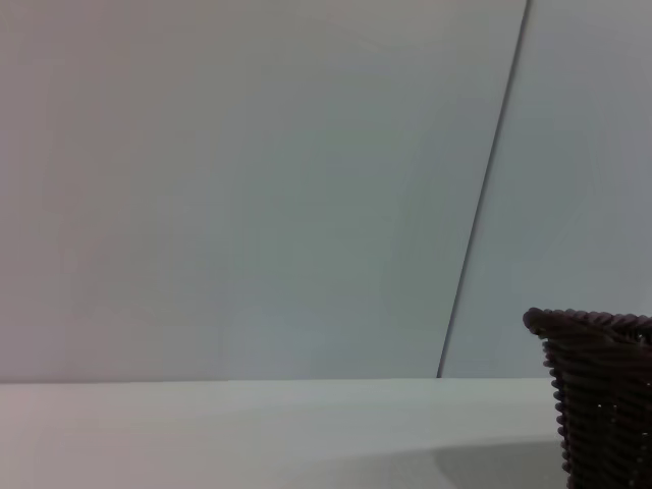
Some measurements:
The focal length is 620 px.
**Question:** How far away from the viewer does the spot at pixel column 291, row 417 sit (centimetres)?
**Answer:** Around 55.0 centimetres.

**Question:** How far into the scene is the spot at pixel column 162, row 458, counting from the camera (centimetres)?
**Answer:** Somewhere near 46.5 centimetres.

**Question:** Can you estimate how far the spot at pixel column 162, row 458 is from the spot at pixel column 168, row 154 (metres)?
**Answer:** I get 0.239 metres.

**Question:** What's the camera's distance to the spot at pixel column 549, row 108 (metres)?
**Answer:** The spot at pixel column 549, row 108 sits about 0.581 metres away.

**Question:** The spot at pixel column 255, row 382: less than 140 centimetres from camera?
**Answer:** Yes

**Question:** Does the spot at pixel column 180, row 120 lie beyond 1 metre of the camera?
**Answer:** No

